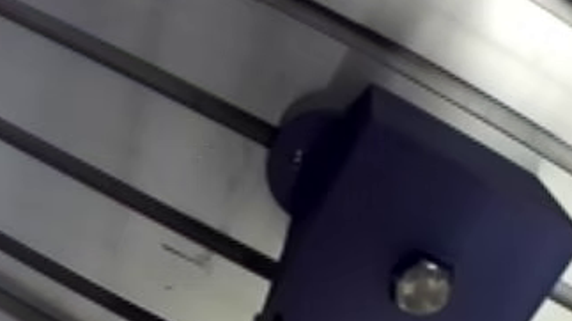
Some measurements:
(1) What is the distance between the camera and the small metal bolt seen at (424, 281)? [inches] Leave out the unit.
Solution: 7.8
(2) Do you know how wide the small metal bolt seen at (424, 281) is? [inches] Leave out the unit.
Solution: 0.7
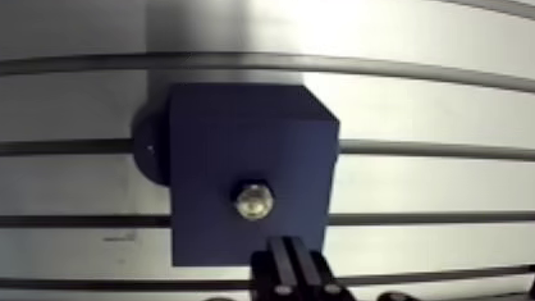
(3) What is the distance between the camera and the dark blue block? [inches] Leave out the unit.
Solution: 8.2
